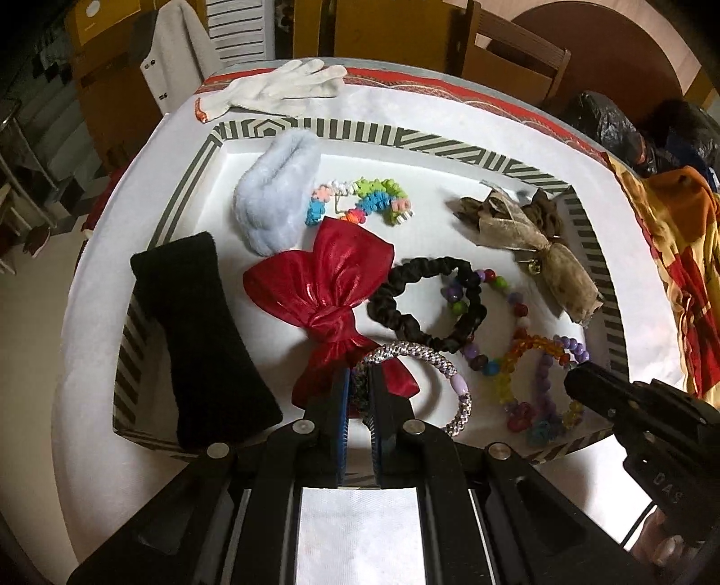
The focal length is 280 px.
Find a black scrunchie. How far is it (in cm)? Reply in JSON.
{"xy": [383, 311], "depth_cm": 15.5}
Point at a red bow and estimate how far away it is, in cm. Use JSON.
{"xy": [313, 291], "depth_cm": 14.0}
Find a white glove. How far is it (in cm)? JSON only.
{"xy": [283, 92], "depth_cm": 23.8}
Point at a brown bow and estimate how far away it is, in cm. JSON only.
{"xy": [498, 220], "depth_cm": 16.6}
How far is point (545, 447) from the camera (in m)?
0.135
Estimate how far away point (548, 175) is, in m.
0.192
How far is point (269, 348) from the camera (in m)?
0.146
